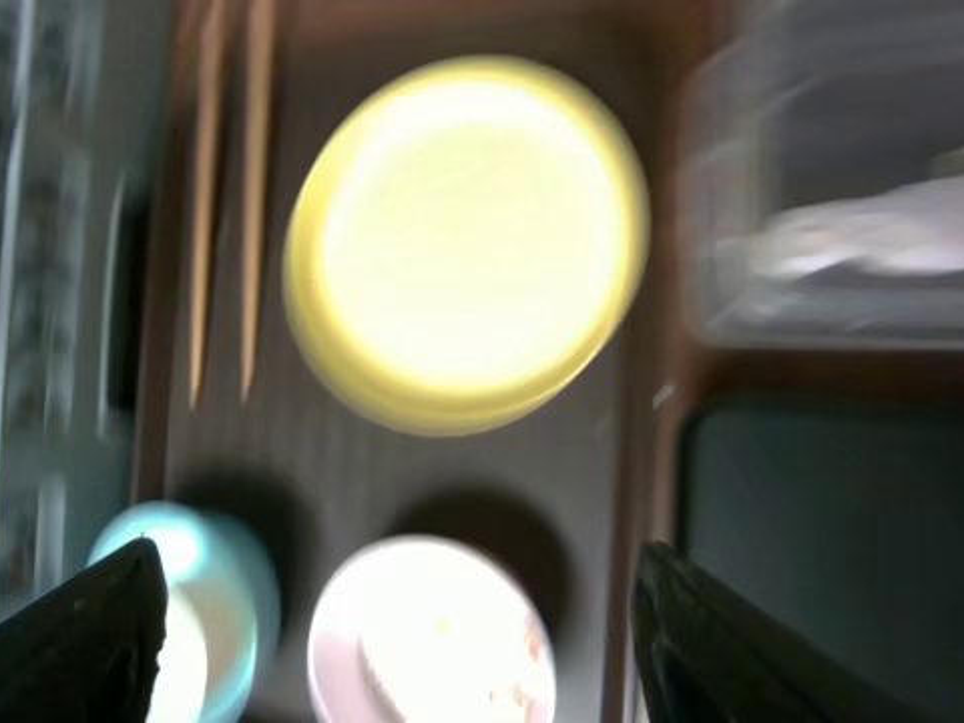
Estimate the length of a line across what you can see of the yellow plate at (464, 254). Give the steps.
Real span ≈ 18.4 cm
Edge pixels: (344, 124), (584, 364)
Span in pixels = √((584 − 344)² + (364 − 124)²) = 339 px
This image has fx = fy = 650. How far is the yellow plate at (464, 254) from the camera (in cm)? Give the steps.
Distance from the camera = focal length × real span ÷ span in pixels = 650 × 18.4 ÷ 339 = 35.3 cm
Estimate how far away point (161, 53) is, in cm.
43.2
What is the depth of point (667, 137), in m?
0.317
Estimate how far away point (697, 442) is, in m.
0.307
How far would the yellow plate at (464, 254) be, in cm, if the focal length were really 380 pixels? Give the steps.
Distance from the camera = focal length × real span ÷ span in pixels = 380 × 18.4 ÷ 339 = 20.6 cm
